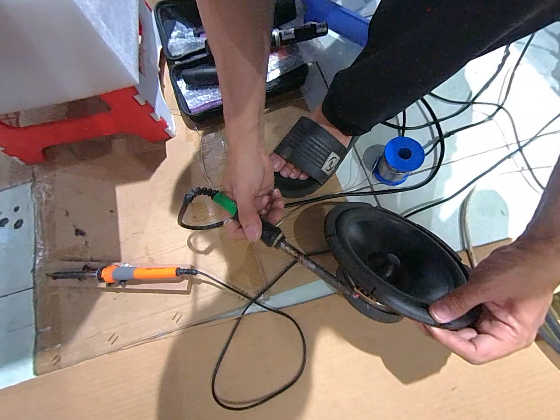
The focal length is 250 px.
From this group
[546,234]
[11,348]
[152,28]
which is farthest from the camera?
[152,28]

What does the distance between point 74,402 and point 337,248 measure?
465 mm

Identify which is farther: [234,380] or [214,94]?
[214,94]

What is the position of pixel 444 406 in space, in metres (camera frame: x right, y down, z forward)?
(0.235, 0.281, 0.355)

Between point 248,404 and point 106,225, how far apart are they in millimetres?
388

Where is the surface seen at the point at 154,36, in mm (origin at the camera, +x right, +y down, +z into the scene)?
(-267, -370, 530)

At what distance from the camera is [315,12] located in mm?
525

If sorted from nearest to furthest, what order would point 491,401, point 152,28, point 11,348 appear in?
point 491,401
point 11,348
point 152,28

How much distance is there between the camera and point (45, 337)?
0.408 m

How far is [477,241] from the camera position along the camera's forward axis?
0.421m

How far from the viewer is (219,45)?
0.995ft

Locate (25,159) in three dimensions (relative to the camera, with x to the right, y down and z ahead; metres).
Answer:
(-0.503, -0.099, 0.490)

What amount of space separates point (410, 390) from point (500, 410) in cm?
12.1

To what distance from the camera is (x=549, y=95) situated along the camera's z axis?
51.6 centimetres

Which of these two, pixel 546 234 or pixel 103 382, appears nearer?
pixel 546 234

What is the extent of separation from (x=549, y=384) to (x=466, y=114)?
46.5 centimetres

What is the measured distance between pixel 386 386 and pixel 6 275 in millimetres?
667

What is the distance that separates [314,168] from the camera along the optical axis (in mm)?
425

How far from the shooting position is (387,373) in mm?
371

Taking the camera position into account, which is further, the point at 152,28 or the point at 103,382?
the point at 152,28

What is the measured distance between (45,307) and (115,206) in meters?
0.201

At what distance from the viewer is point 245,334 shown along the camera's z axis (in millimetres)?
395

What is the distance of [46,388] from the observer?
0.386 metres
